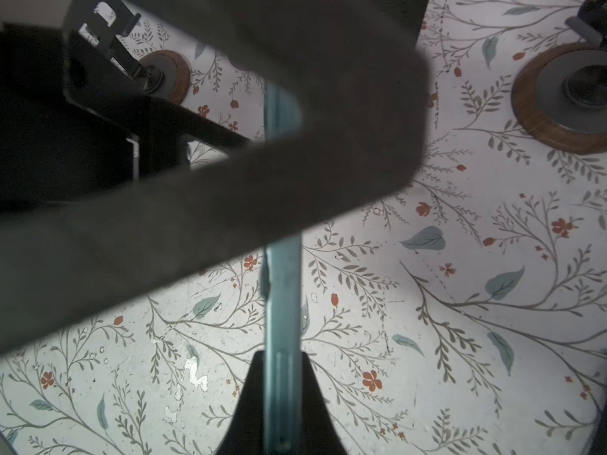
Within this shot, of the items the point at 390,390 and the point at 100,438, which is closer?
the point at 390,390

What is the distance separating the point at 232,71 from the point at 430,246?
0.895 feet

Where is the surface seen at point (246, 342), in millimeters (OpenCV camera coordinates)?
(-52, 96, 226)

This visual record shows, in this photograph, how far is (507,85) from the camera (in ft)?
0.788

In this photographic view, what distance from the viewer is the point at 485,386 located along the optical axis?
0.651ft

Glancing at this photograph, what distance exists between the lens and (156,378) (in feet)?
0.755

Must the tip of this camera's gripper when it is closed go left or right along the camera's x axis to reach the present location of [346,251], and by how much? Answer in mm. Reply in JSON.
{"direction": "right", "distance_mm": 47}

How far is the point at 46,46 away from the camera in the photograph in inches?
2.42

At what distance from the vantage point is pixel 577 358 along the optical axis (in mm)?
195

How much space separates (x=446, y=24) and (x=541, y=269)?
0.747ft

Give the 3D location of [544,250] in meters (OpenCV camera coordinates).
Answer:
(0.182, 0.016, 0.211)

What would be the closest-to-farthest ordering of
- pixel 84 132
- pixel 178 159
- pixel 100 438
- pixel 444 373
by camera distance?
1. pixel 84 132
2. pixel 178 159
3. pixel 444 373
4. pixel 100 438

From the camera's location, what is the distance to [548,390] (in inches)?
7.62

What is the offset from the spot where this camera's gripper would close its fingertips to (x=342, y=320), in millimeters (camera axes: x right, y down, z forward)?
(41, 25, 124)

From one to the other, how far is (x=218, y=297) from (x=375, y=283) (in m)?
0.144

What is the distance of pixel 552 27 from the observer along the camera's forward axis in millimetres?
245

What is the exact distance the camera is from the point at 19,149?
6.0 centimetres

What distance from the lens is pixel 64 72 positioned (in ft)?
0.208

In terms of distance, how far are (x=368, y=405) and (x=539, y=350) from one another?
0.127 metres

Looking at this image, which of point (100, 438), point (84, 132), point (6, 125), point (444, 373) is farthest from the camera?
point (100, 438)

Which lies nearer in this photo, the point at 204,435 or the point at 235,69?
the point at 204,435

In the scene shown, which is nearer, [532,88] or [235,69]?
[532,88]

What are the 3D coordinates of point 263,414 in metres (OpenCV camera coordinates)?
(-0.010, 0.044, 0.065)

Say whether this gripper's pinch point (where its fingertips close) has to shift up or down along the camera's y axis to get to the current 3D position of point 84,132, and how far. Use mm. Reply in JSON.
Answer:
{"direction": "up", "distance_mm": 79}

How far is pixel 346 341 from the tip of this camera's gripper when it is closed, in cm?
13.4

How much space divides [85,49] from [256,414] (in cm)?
11.0

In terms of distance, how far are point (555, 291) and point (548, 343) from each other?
3.6cm
